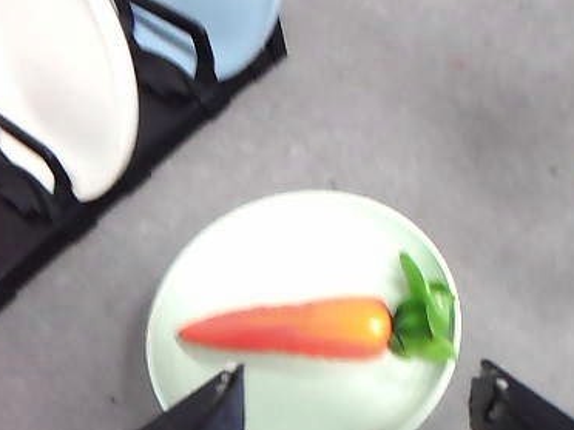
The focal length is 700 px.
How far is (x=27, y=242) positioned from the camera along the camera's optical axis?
53.2cm

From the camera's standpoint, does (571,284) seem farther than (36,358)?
No

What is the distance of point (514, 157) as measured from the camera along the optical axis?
0.524m

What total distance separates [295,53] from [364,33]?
0.064 m

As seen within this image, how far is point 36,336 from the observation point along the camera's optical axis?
502 millimetres

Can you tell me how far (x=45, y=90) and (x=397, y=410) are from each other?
34.4 cm

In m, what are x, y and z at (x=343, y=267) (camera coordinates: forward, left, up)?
(0.484, -0.039, -0.037)

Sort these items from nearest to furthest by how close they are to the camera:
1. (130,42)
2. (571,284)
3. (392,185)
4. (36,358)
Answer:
1. (571,284)
2. (36,358)
3. (392,185)
4. (130,42)

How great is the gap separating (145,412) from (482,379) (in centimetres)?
37.2

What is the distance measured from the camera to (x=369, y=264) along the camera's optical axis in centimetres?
47.9

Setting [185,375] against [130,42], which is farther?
[130,42]

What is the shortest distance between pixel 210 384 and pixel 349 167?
0.432 metres

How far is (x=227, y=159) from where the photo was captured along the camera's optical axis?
56.7 cm

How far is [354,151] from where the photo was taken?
551 mm

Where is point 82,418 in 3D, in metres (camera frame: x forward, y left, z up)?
(0.463, 0.130, -0.131)

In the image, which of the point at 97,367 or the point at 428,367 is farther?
the point at 97,367

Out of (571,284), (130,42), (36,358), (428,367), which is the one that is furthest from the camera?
(130,42)

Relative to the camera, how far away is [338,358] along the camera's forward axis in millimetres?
434

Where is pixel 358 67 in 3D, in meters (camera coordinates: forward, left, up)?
(0.602, -0.062, 0.127)

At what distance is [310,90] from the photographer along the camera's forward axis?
0.595m

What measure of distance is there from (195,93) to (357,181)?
15.1 centimetres

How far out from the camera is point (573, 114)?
21.19 inches

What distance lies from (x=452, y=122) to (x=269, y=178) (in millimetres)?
153
